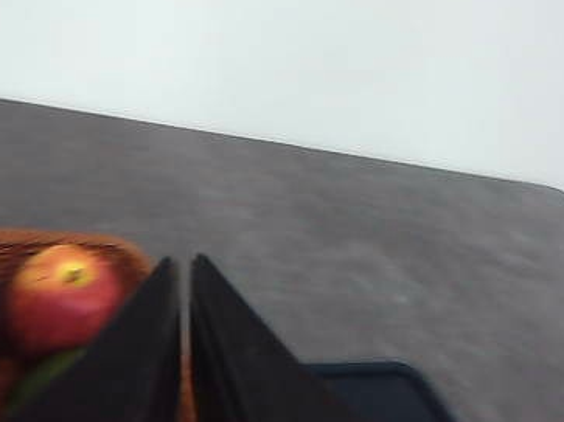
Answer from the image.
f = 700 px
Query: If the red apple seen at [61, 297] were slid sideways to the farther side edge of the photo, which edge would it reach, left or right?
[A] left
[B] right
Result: B
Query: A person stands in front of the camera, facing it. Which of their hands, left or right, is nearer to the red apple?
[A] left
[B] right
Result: B
